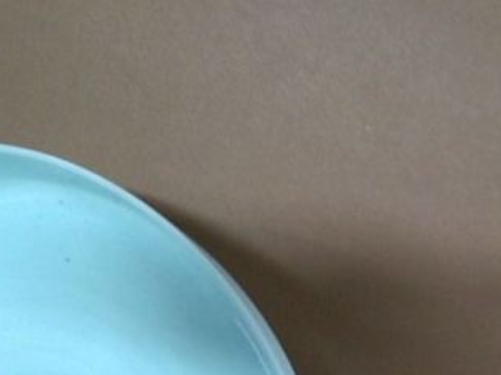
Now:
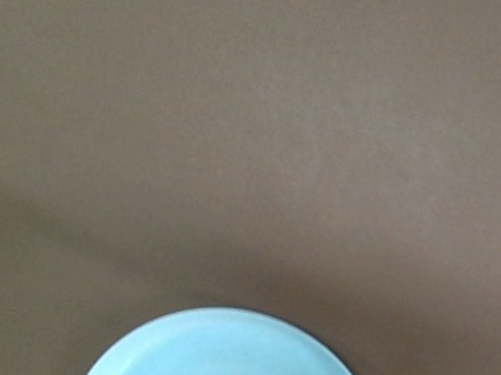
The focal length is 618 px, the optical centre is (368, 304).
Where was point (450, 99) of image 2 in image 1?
out of view
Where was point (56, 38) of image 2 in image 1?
out of view
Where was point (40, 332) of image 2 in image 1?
out of view
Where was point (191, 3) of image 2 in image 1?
out of view
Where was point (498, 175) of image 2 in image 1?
out of view
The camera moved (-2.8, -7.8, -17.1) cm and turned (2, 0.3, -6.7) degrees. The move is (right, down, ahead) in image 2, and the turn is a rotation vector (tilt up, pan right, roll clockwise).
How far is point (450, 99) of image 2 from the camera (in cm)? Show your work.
Match in image 1: out of view, so can't triangulate
Depth by eye ≈ 33.7 cm
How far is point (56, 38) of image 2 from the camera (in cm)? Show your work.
Match in image 1: out of view, so can't triangulate
Depth by eye ≈ 33.4 cm
